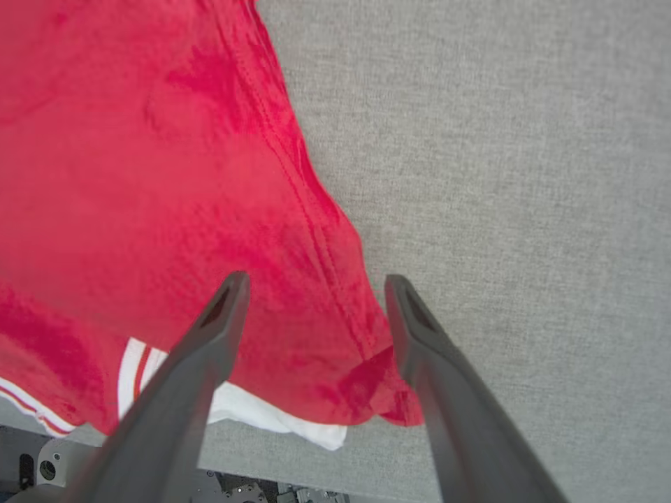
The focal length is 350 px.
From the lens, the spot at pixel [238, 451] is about 0.180 m away.
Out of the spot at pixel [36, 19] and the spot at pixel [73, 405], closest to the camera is the spot at pixel [36, 19].
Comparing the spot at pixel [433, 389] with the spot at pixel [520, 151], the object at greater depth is the spot at pixel [520, 151].
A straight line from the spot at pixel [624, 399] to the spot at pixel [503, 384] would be 0.064 m long.
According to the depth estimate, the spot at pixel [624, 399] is 0.184 m from the camera.
